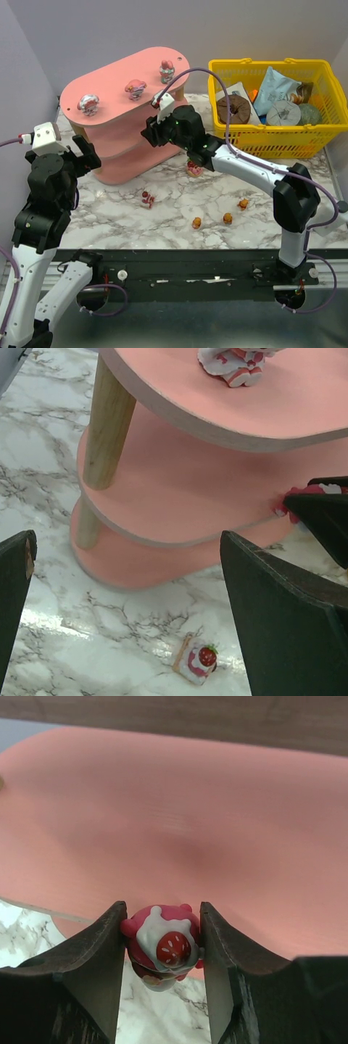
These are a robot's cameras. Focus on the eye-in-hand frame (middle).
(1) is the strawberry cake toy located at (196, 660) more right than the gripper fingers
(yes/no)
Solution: Yes.
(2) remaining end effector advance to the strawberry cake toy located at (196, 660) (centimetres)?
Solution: About 2.2 cm.
